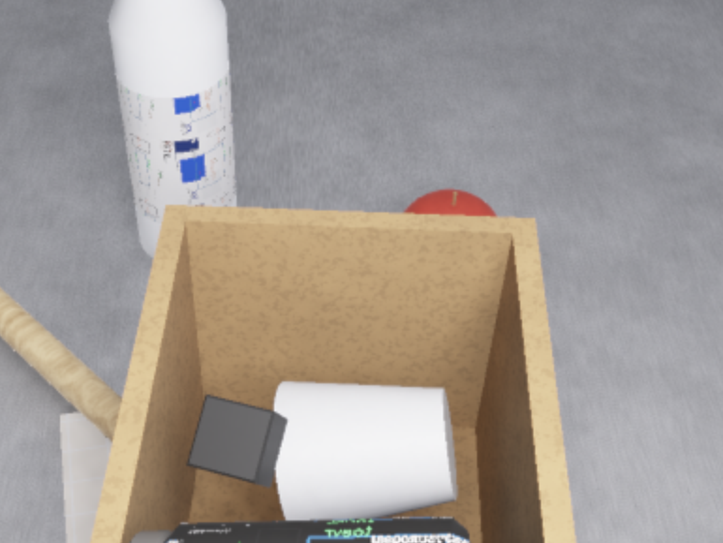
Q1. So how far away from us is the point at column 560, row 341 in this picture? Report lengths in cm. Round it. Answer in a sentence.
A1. The depth is 77 centimetres.

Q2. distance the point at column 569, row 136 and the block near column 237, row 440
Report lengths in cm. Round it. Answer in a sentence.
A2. That's roughly 53 centimetres.

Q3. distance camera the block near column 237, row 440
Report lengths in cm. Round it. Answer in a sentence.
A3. It's 50 centimetres away.

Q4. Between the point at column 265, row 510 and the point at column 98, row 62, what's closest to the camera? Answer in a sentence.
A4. The point at column 265, row 510 is the nearer one.

